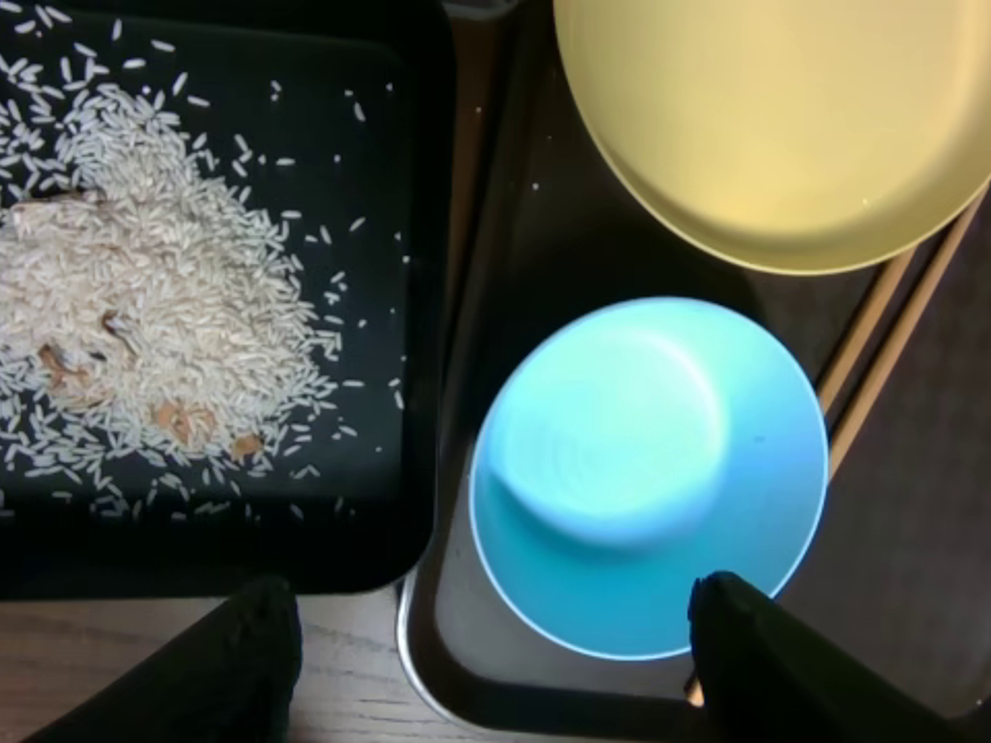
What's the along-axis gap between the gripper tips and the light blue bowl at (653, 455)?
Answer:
14.9 cm more.
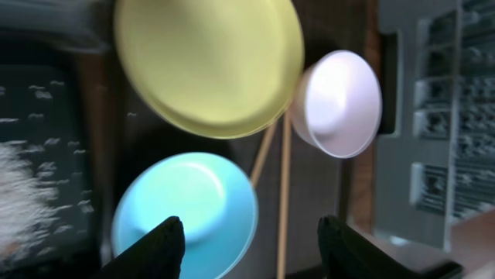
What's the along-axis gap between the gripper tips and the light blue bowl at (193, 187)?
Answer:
13.8 cm more.
